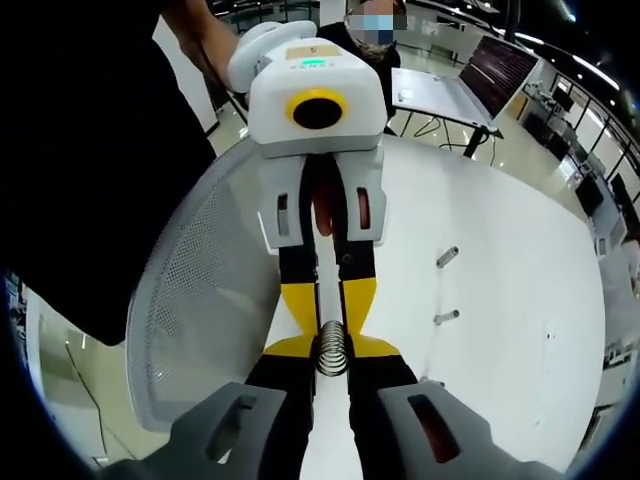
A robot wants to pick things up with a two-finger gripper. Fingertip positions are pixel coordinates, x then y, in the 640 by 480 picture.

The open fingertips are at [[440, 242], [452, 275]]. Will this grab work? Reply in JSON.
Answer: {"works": true}

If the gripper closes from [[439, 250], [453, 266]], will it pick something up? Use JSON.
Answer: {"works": true}

